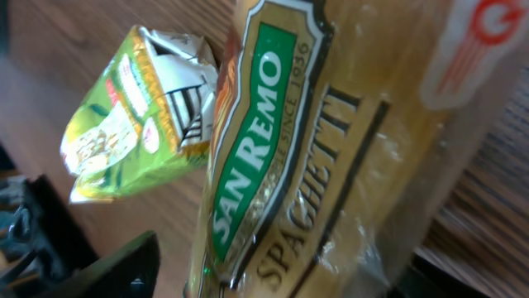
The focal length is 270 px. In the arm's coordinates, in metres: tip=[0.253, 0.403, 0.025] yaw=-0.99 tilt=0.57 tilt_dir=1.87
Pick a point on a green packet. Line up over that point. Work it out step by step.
Green packet: at (136, 137)
Spot straight below the gripper: (261, 246)
Error right in the image ≈ -0.069 m
Error up in the image ≈ 0.030 m
Image right, in the arm's axes = (cos(yaw), sin(yaw)) = (cos(-0.99), sin(-0.99)) = (0.549, -0.836)
Image up, in the arm's axes = (-sin(yaw), cos(yaw)) = (0.836, 0.549)
Move = error right × image right + error up × image up = -0.069 × (0.549, -0.836) + 0.030 × (0.836, 0.549) = (-0.013, 0.074) m
Target = tip + move = (0.253, 0.403) + (-0.013, 0.074) = (0.240, 0.477) m
Length of the move = √((-0.013)² + 0.074²) = 0.075 m
Lined up before moving (within 0.02 m)? 0.075 ≥ 0.02, so no
